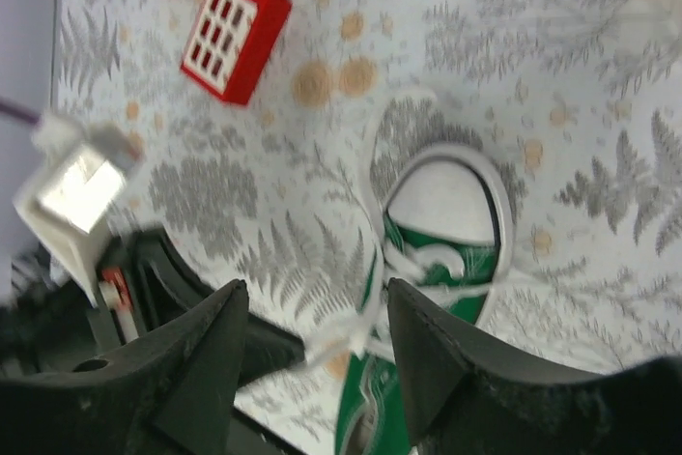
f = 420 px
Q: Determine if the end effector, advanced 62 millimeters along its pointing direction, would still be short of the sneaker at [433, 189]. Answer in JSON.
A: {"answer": true}
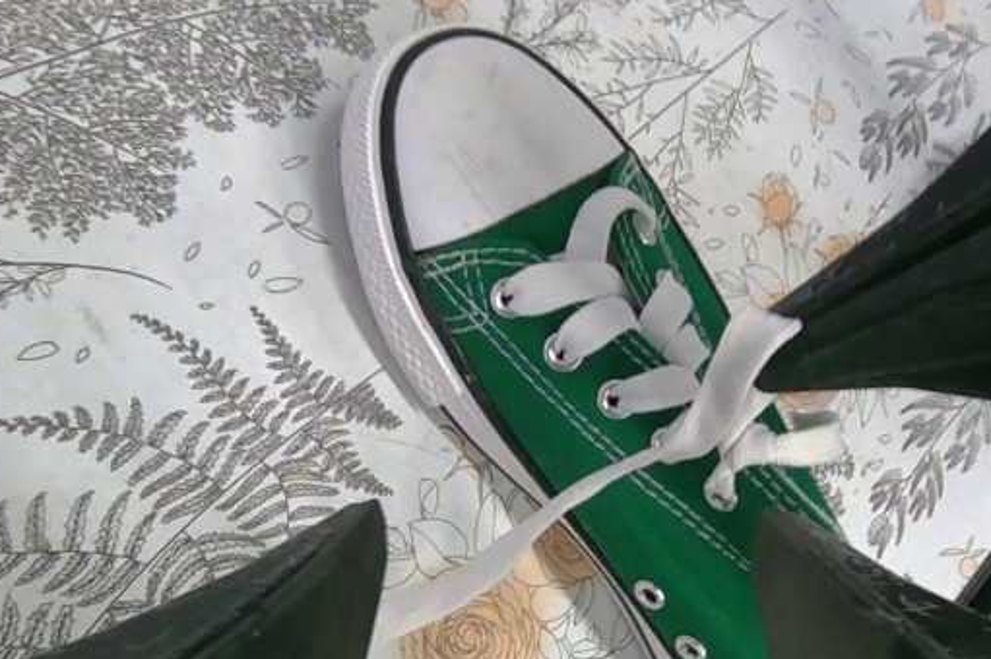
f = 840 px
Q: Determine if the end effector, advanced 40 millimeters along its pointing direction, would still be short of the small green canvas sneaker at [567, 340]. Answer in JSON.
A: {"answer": true}
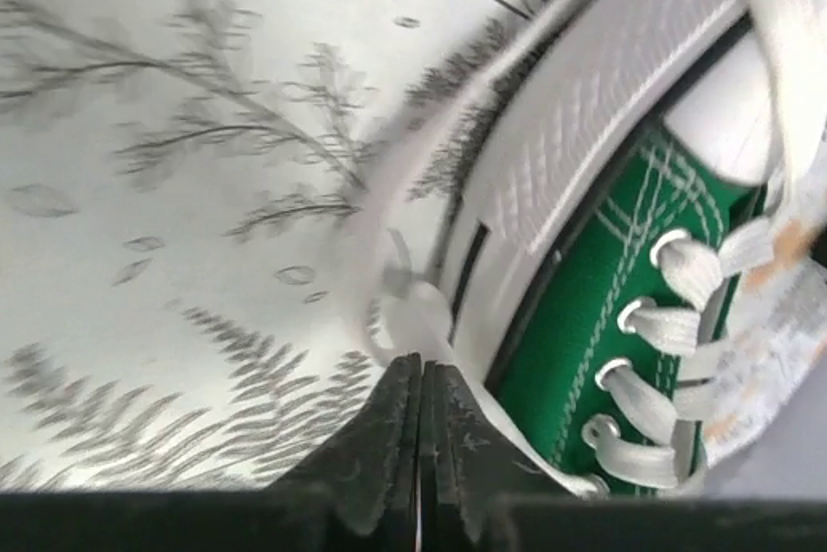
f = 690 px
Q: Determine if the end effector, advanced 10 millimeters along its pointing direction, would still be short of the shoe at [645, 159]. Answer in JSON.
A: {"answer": true}
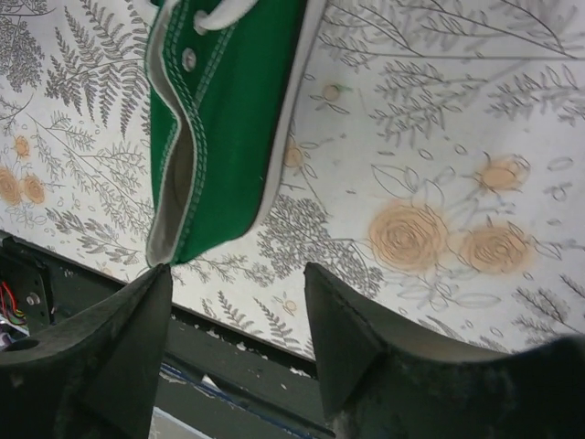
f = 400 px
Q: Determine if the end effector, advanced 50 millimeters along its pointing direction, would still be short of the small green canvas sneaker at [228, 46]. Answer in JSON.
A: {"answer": true}
